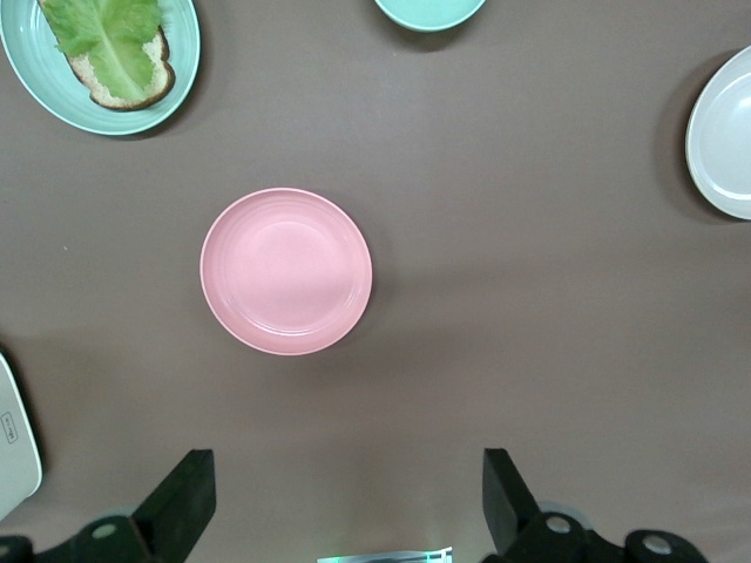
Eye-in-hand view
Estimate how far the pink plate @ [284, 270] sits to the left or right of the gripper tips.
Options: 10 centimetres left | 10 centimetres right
10 centimetres left
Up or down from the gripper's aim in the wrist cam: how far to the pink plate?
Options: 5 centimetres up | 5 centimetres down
5 centimetres up
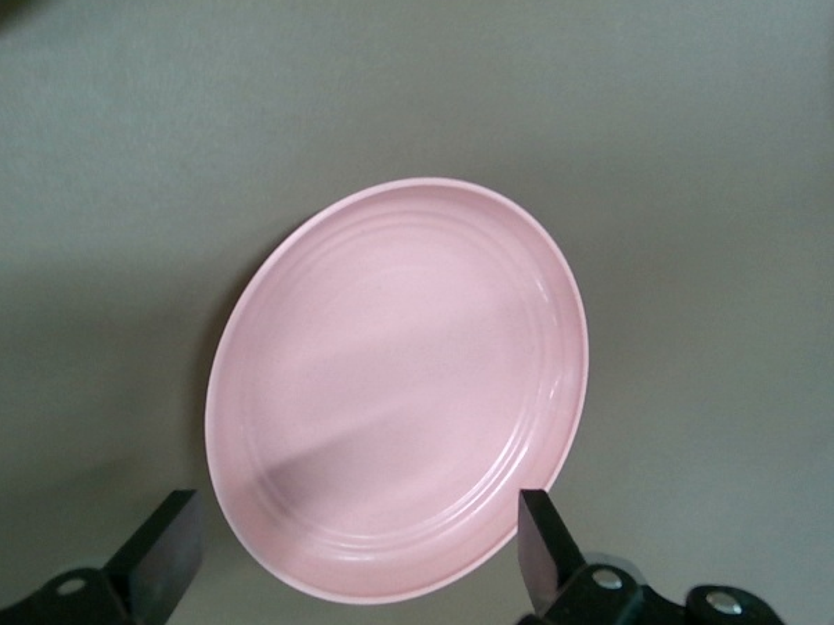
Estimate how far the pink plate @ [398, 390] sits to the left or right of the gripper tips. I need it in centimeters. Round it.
1 centimetre right
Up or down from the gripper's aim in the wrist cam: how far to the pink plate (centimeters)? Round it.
1 centimetre up
